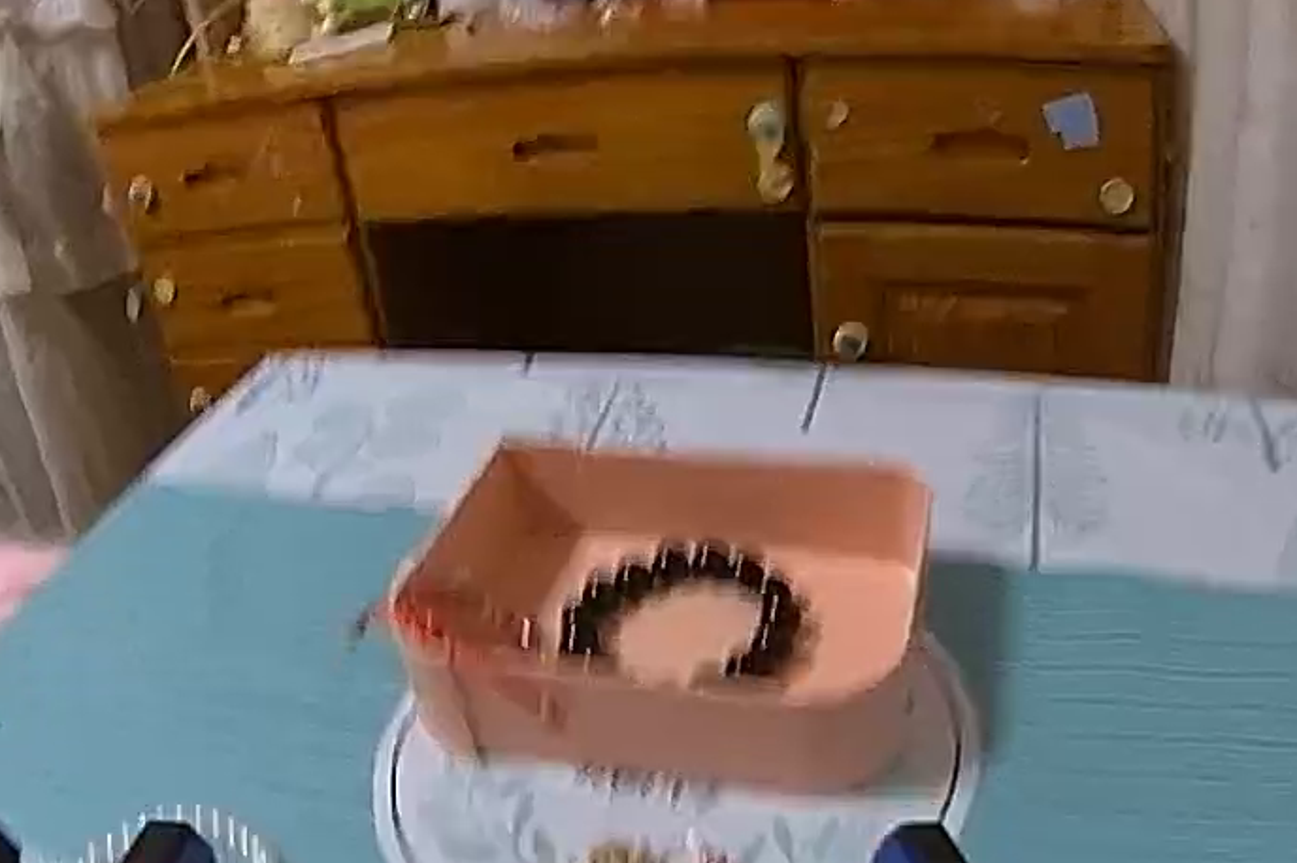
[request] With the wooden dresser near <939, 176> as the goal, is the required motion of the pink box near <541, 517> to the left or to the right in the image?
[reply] Right.
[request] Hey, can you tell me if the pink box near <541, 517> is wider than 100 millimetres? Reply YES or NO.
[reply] YES.
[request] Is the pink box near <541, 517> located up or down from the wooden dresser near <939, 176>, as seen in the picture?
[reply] Down.
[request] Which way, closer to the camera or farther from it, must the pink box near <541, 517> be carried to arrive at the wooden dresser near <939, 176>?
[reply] Farther.
